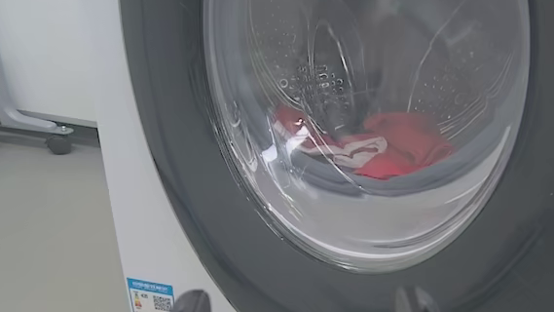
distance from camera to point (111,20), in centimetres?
49.8
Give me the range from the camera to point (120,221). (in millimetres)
596
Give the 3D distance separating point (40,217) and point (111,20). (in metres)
0.696
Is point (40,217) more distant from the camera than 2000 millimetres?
no
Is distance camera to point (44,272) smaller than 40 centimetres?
no
